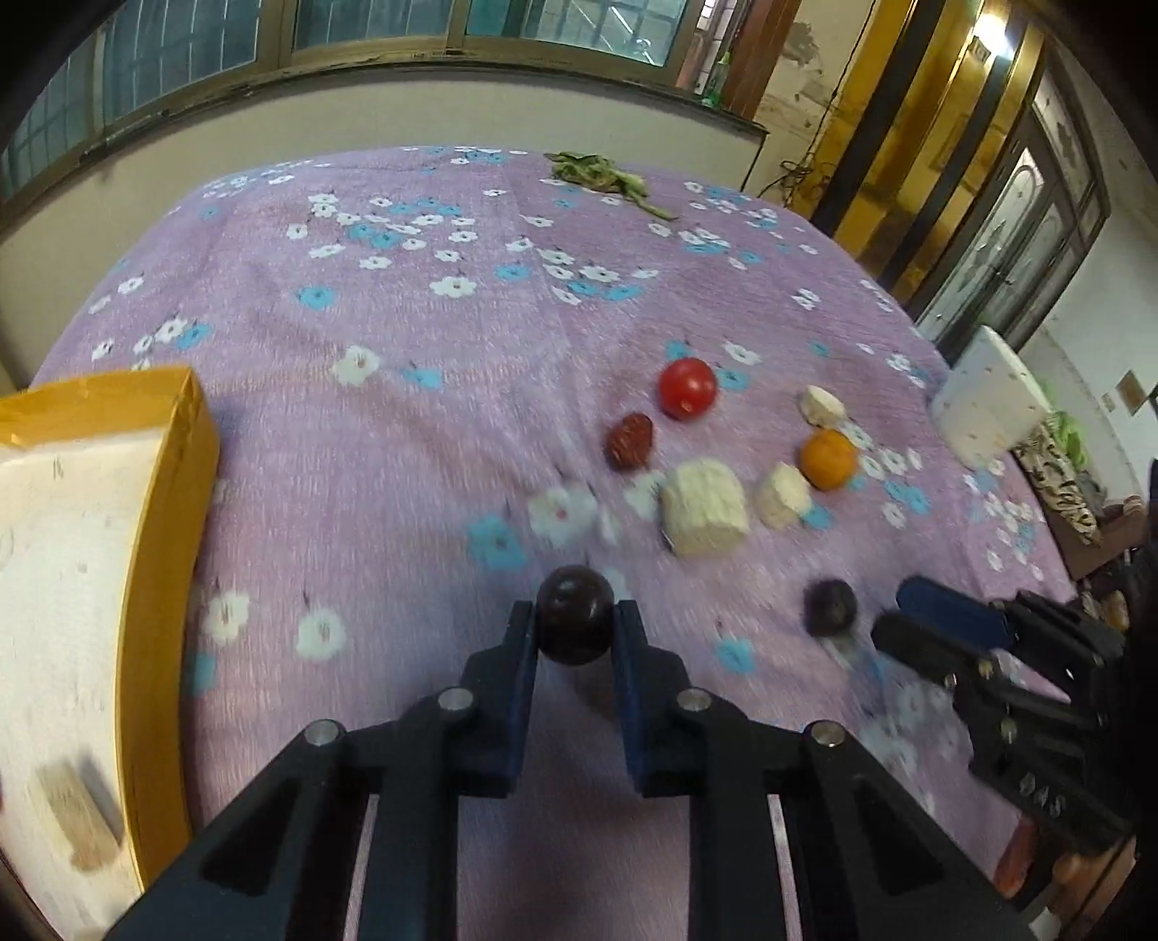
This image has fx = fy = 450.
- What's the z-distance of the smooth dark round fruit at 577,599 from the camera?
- About 0.110 meters
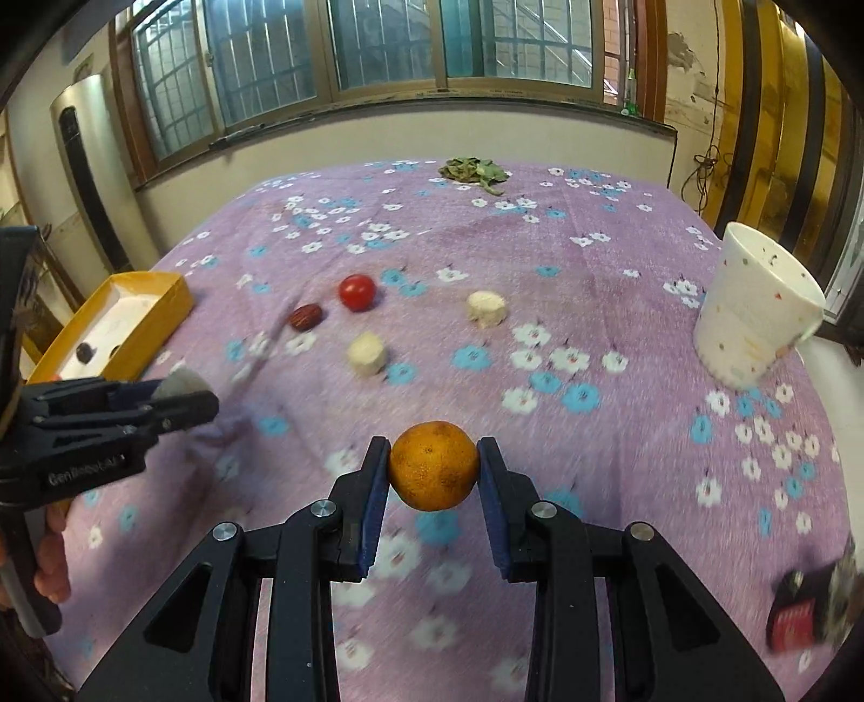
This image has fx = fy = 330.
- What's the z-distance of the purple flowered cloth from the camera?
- About 0.192 meters
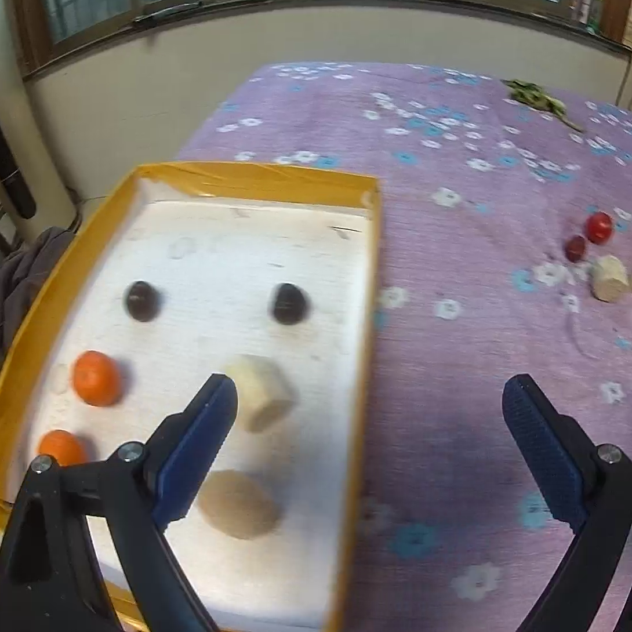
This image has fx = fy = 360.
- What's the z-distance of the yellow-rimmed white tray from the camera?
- About 0.274 meters
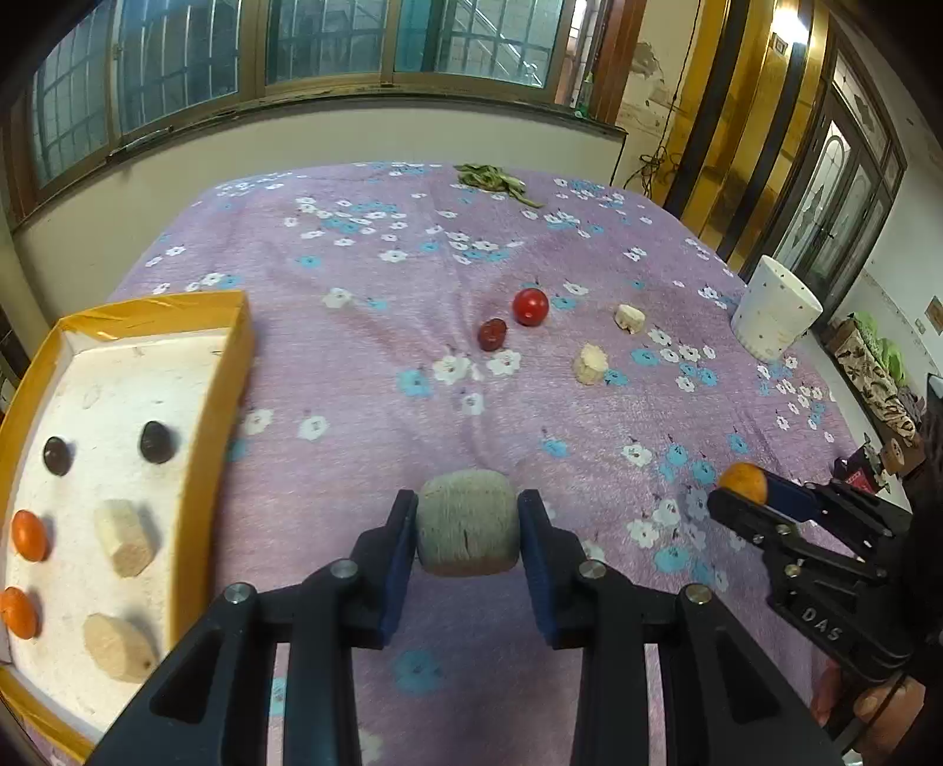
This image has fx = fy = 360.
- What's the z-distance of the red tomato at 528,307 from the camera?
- About 0.267 meters
